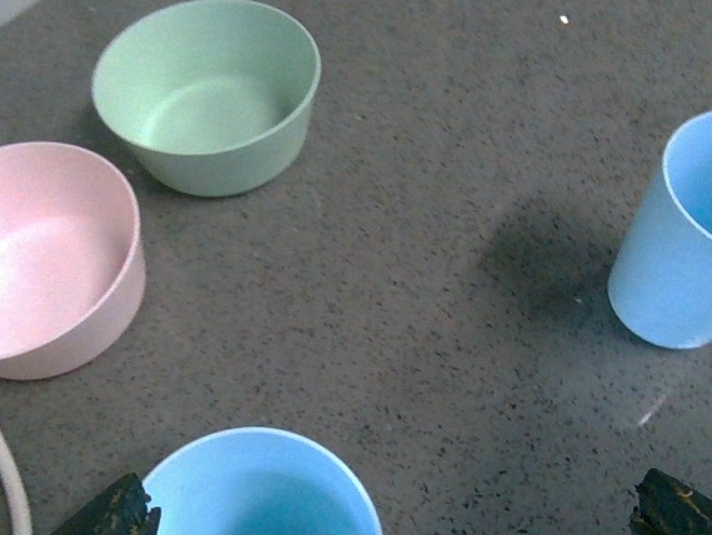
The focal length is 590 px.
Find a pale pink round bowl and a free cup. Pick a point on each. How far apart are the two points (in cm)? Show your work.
Pale pink round bowl: at (8, 266), depth ~ 30.6 cm
Free cup: at (205, 86), depth ~ 35.7 cm
Gap across the image ~ 14.8 cm
Depth gap = 35.7 - 30.6 = 5.1 cm
Total distance = sqrt(gap across the image**2 + depth gap**2) = sqrt(14.8**2 + 5.1**2) = 15.7 cm
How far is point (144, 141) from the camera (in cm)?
33.7
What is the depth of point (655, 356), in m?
0.275
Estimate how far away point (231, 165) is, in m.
0.293
